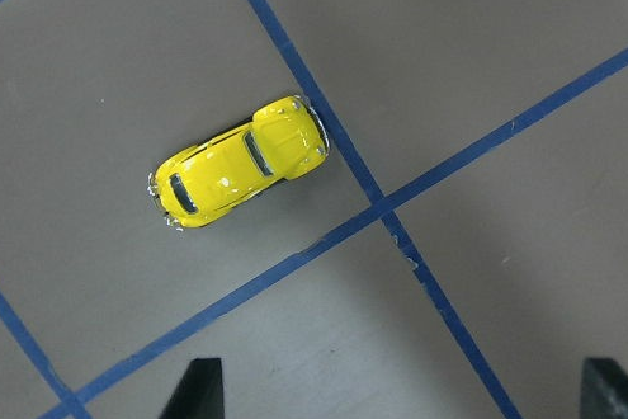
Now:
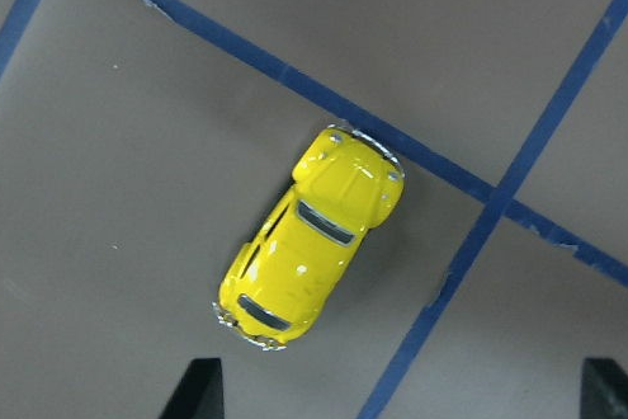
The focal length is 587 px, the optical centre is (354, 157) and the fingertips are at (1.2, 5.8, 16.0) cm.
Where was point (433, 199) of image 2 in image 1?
[338, 182]
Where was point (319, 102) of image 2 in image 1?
[297, 76]
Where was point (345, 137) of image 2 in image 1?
[302, 108]
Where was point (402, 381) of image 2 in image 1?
[250, 300]
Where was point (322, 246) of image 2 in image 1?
[249, 169]
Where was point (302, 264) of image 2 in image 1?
[227, 177]
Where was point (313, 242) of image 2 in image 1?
[244, 163]
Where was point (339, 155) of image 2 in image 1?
[291, 117]
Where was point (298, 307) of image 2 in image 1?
[210, 201]
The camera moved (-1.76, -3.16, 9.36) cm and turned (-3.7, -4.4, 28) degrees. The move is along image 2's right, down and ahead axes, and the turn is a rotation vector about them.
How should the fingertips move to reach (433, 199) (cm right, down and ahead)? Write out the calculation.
Match in image 1: (338, 182)
Lens distortion: small
With the camera's turn undone = (338, 182) rotated by (3.7, 4.4, -28) degrees = (386, 139)
Shift in y = 139 - 199 = -60 px
Pixels from centre = 139 - 157 = -18 px
Depth = (focal length * move down - pixels from centre * move ahead) / shift = (587 * (-3.16) - (-18) * 9.36) / (-60) = (-1854.92 - (-168.48)) / (-60) = -1686.44 / (-60) = 28.1 cm
Right of the camera = (x - centre x) * depth / focal length = (433 - 354) * 28.1 / 587 = 3.8 cm
Down from the camera = (y - centre y) * depth / focal length = (199 - 157) * 28.1 / 587 = 2.0 cm
Offset = (right, down, depth) - fingertips = (3.8, 2.0, 28.1) - (1.2, 5.8, 16.0) = (2.6, -3.8, 12.1) cm
Between the fingers? no
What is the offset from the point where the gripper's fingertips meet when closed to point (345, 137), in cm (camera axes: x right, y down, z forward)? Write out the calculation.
Match in image 1: (302, 108)
Lens distortion: small
With the camera's turn undone = (302, 108) rotated by (3.7, 4.4, -28) degrees = (319, 91)
Shift in y = 91 - 137 = -46 px
Pixels from centre = 91 - 157 = -66 px
Depth = (focal length * move down - pixels from centre * move ahead) / shift = (587 * (-3.16) - (-66) * 9.36) / (-46) = (-1854.92 - (-617.76)) / (-46) = -1237.16 / (-46) = 26.9 cm
Right of the camera = (x - centre x) * depth / focal length = (345 - 354) * 26.9 / 587 = -0.4 cm
Down from the camera = (y - centre y) * depth / focal length = (137 - 157) * 26.9 / 587 = -0.9 cm
Offset = (right, down, depth) - fingertips = (-0.4, -0.9, 26.9) - (1.2, 5.8, 16.0) = (-1.6, -6.7, 10.9) cm
Between the fingers? no
